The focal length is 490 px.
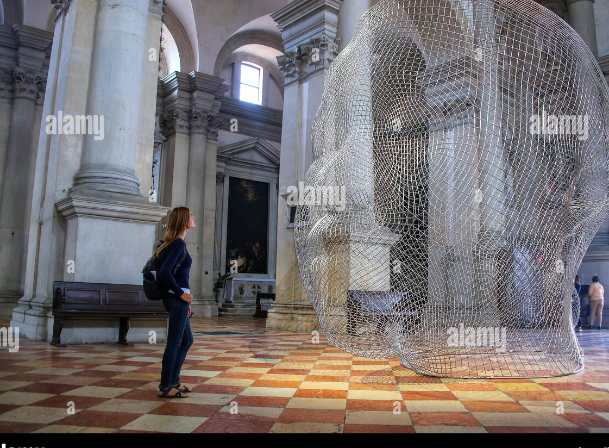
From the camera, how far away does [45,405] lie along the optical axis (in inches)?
124

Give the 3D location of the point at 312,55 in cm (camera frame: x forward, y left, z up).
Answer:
(1054, -18, 360)

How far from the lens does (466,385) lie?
13.6ft

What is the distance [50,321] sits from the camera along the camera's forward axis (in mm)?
6699

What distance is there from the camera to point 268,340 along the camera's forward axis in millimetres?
7903

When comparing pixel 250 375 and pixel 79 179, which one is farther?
pixel 79 179

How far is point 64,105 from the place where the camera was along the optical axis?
7373 mm

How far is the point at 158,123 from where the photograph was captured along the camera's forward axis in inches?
708

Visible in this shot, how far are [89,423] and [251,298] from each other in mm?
16420

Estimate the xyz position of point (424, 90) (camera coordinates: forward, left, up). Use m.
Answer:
(4.55, -1.12, 1.24)

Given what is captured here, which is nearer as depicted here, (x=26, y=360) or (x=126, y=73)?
(x=26, y=360)

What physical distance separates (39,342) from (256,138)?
15471mm

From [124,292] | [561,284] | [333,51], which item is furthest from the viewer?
[333,51]

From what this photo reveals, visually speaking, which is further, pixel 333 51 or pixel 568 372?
pixel 333 51

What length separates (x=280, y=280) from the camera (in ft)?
33.7

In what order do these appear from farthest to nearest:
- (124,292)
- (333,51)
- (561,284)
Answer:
1. (333,51)
2. (124,292)
3. (561,284)

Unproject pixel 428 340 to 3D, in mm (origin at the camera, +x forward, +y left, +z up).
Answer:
(4296, -1087, -1016)

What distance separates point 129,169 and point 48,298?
2.12 m

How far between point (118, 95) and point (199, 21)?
11.5m

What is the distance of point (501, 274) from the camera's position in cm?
423

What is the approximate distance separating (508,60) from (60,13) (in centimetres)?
720

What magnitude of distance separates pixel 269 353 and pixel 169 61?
51.1ft

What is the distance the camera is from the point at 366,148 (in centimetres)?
538
